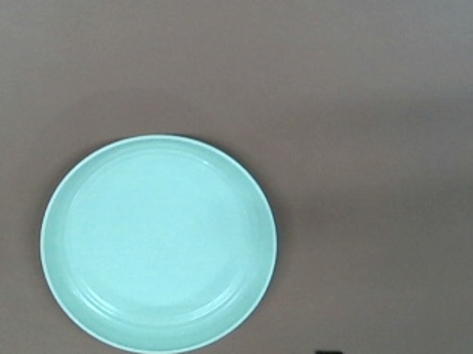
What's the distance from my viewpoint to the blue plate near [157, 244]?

511 mm

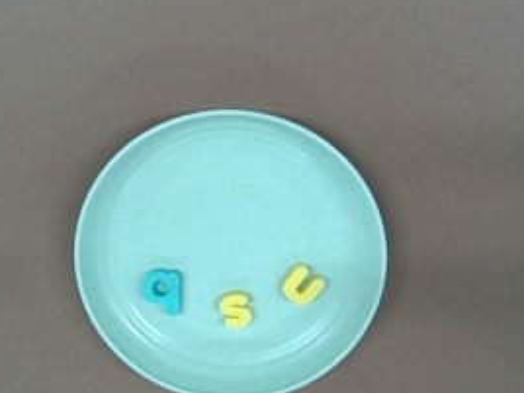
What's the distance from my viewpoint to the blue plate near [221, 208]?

495 mm

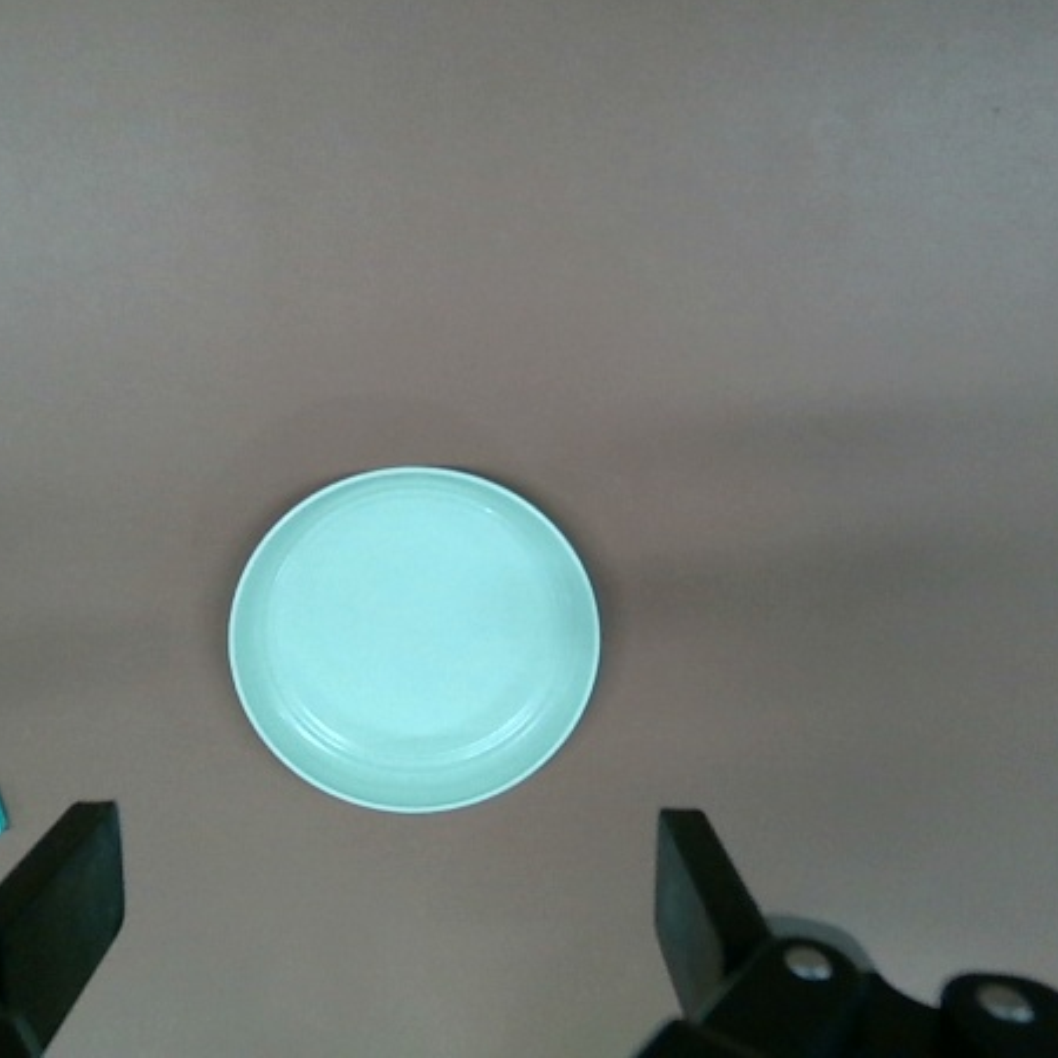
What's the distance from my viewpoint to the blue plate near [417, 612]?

508 mm

